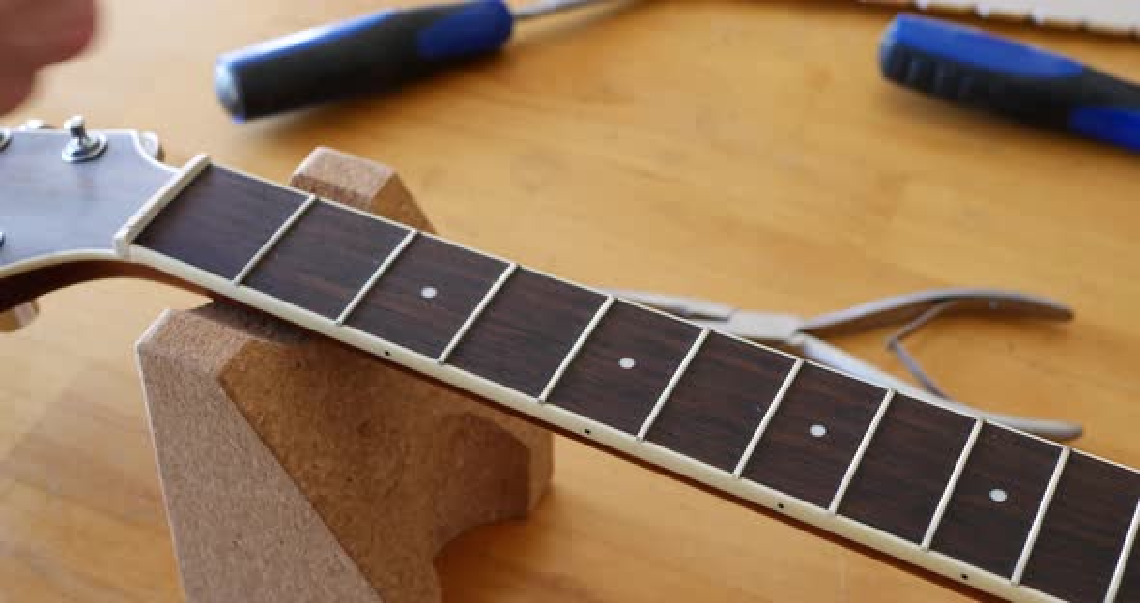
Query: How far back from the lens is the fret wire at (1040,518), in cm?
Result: 43 centimetres.
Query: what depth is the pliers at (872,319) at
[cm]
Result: 58 centimetres.
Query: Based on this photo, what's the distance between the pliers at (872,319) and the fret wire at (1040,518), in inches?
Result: 6 inches.
